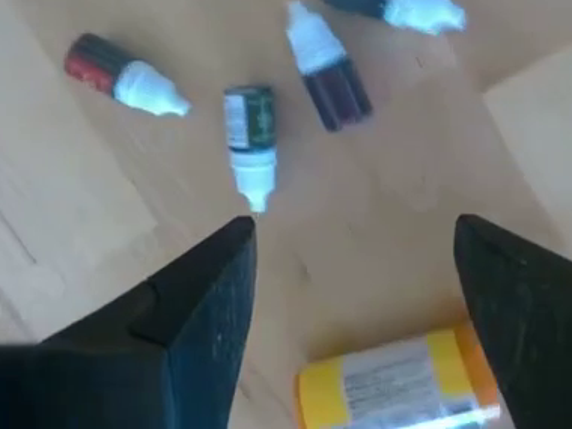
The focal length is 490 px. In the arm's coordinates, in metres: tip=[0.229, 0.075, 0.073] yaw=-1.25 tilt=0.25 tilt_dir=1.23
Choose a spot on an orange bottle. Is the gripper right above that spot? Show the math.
Orange bottle: pixel (402, 380)
Spot straight below the gripper: (379, 161)
Gap right in the image: about 0.013 m
Gap up in the image: about -0.075 m
Image right, in the arm's axes = (cos(yaw), sin(yaw)) = (cos(-1.25), sin(-1.25)) = (0.315, -0.949)
Image up, in the arm's axes = (-sin(yaw), cos(yaw)) = (0.949, 0.315)
Move = gap right * image right + gap up * image up = 0.013 * (0.315, -0.949) + (-0.075) * (0.949, 0.315) = (-0.067, -0.036) m
Goal = tip + move = (0.229, 0.075) + (-0.067, -0.036) = (0.162, 0.039) m
Distance to move = sqrt((-0.067)^2 + (-0.036)^2) = 0.076 m
Lined up (within 0.02 m)? 0.076 >= 0.02, so no
